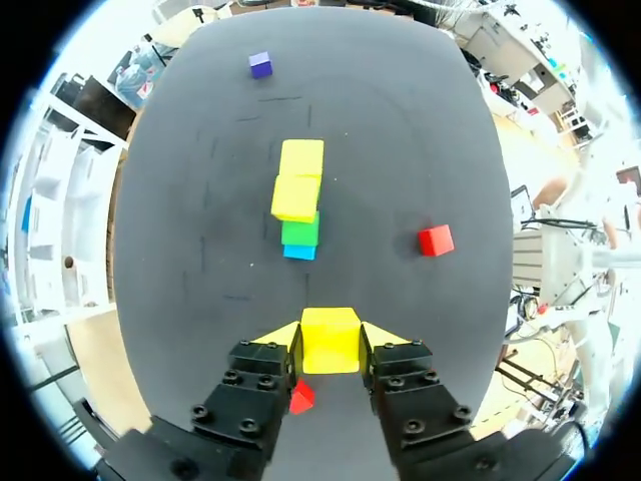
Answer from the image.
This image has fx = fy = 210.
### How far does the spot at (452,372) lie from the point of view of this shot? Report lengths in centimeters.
23.9 centimeters

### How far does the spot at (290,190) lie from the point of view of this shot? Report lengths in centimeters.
14.7 centimeters

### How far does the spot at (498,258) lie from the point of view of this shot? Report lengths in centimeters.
24.9 centimeters

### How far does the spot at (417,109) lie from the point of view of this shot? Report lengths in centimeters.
25.1 centimeters

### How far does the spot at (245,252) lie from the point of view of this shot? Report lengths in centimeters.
23.1 centimeters

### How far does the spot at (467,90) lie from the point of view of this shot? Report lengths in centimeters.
26.3 centimeters

